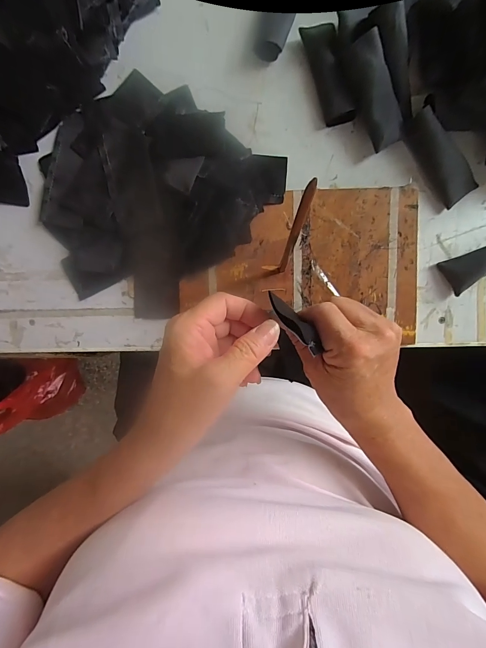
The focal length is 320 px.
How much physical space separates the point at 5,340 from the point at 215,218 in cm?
30.2

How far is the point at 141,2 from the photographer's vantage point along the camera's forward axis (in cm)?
35.7

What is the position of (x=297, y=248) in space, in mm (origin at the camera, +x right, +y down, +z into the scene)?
(63, -87, 365)

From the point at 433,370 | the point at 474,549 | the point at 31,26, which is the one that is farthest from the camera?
the point at 433,370

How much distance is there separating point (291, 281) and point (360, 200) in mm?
119

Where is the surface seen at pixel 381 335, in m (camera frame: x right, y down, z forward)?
(0.091, 0.008, 0.209)

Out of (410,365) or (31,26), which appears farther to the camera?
(410,365)

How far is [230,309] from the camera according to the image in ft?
0.724

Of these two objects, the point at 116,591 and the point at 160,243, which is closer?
the point at 116,591

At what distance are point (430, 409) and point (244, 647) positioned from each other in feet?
3.121

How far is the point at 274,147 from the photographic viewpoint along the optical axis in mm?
369

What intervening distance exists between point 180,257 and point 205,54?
24.1 cm

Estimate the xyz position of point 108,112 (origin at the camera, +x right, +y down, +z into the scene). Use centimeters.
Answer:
(-15.8, -24.9, 37.4)

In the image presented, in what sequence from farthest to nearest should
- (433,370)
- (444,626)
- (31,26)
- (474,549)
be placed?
(433,370) > (31,26) > (474,549) > (444,626)

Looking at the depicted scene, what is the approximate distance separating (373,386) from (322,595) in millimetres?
120

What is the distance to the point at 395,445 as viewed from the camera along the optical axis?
0.233 m

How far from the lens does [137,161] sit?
0.362 m

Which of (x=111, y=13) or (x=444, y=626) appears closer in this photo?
(x=444, y=626)

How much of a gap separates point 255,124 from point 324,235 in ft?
0.505

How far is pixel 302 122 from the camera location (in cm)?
36.8

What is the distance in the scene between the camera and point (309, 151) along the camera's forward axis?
370 millimetres

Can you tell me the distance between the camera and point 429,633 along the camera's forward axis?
152 millimetres

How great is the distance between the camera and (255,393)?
1.165ft
